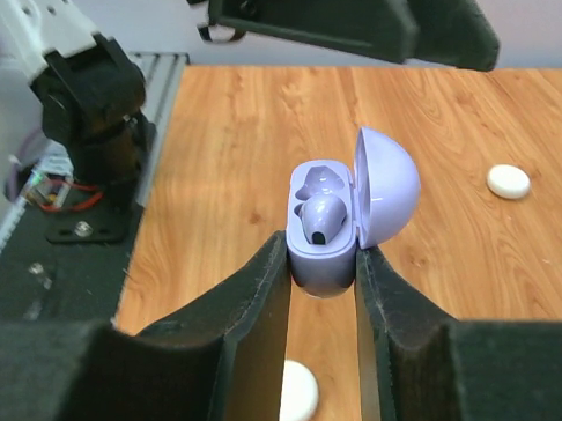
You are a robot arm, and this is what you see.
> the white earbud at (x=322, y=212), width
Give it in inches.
0.5 inches
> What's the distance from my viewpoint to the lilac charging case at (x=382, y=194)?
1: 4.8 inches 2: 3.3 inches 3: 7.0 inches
1
